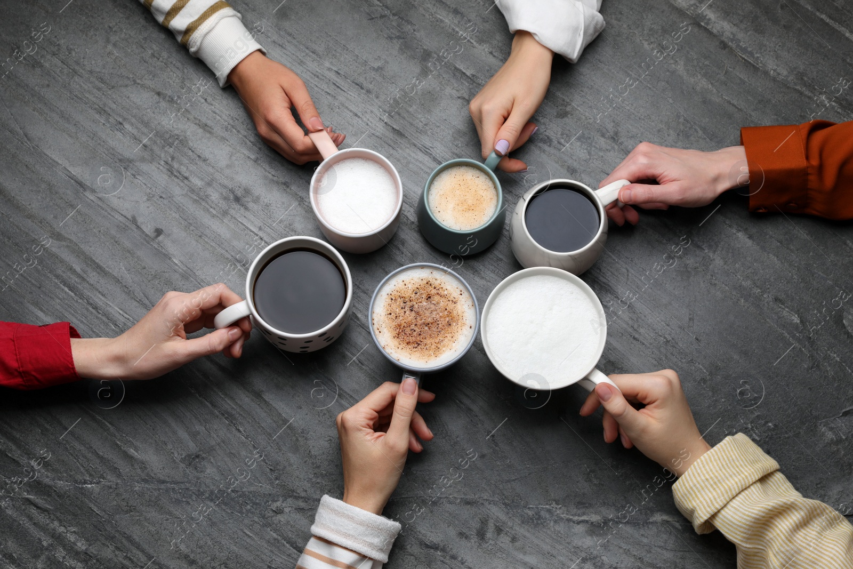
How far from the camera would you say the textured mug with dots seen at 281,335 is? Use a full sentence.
In camera coordinates, the textured mug with dots seen at 281,335 has a depth of 54.8 cm.
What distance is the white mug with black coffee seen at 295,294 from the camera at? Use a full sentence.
Seen from the camera, the white mug with black coffee seen at 295,294 lies at a depth of 58.9 cm.
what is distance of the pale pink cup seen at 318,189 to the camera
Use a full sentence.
The image puts the pale pink cup seen at 318,189 at a depth of 60.2 cm.
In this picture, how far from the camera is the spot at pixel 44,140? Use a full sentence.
From the look of it, the spot at pixel 44,140 is 65.7 cm from the camera.
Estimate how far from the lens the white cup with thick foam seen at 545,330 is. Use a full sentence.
The distance from the camera to the white cup with thick foam seen at 545,330 is 57.2 cm.
